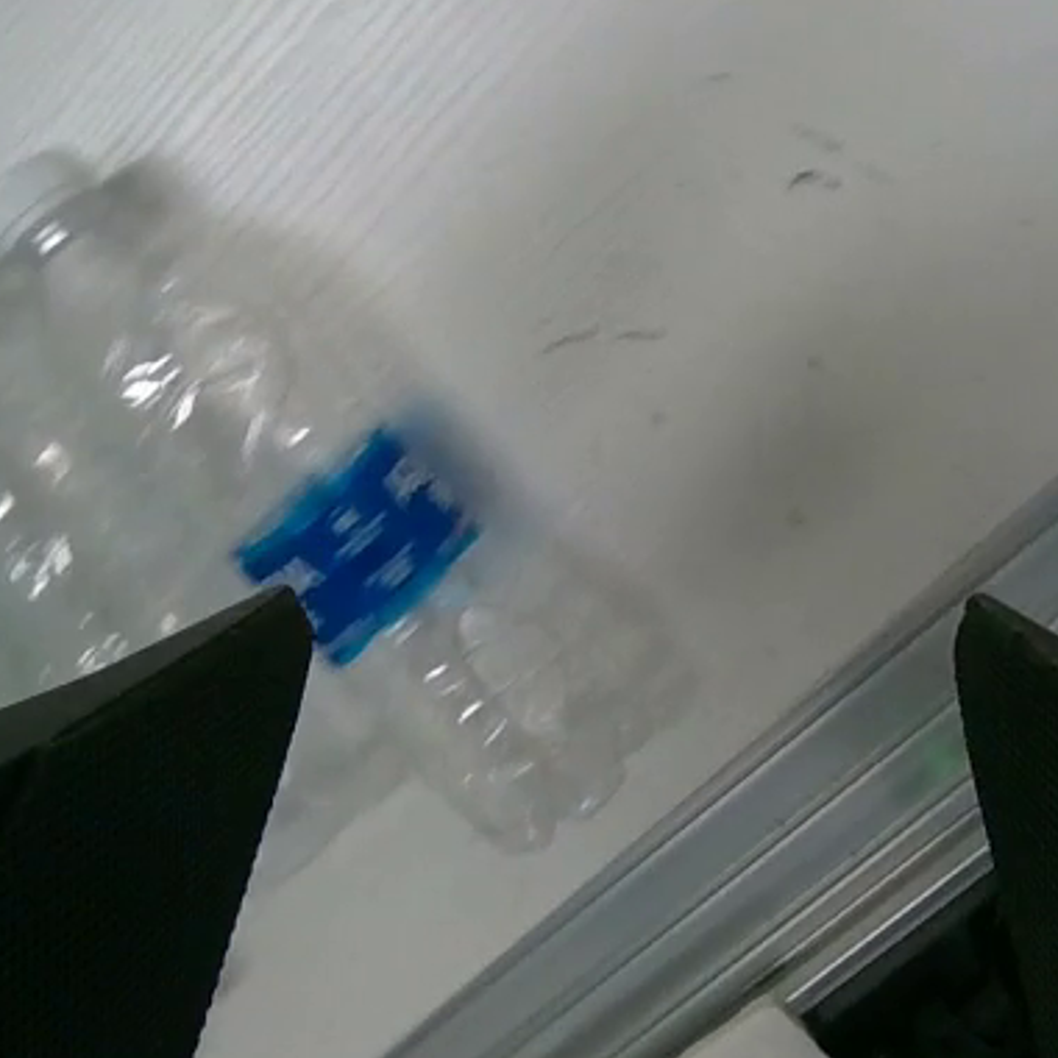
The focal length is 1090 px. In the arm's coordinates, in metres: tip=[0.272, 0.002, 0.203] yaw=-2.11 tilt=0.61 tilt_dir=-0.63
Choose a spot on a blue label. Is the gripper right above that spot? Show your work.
Blue label: pixel (368, 535)
Where the gripper would land: (617, 371)
Offset right in the picture ≈ -0.066 m
Offset up in the picture ≈ -0.034 m
Picture right, in the arm's axes = (cos(yaw), sin(yaw)) = (cos(-2.11), sin(-2.11)) = (-0.513, -0.858)
Picture up, in the arm's axes = (-sin(yaw), cos(yaw)) = (0.858, -0.513)
Move = offset right × picture right + offset up × picture up = -0.066 × (-0.513, -0.858) + (-0.034) × (0.858, -0.513) = (0.005, 0.074) m
Target = tip + move = (0.272, 0.002) + (0.005, 0.074) = (0.277, 0.076) m
Distance to move = √(0.005² + 0.074²) = 0.074 m
Lined up (within 0.02 m)? 0.074 ≥ 0.02, so no
